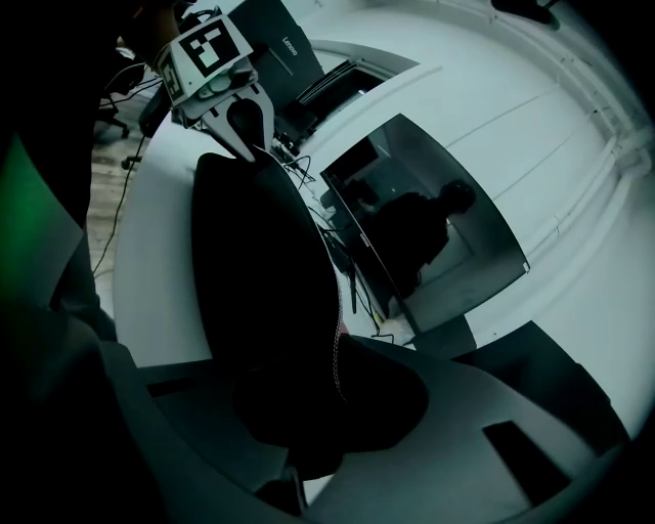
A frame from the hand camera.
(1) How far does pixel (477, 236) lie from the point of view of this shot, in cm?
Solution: 30.3 cm
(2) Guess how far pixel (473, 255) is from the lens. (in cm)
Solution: 30.8 cm
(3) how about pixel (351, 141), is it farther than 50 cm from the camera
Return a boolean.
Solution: true
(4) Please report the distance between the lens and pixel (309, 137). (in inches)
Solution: 30.5 in
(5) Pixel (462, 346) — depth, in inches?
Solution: 15.1 in
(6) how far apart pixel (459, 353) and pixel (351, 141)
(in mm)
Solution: 1036 mm
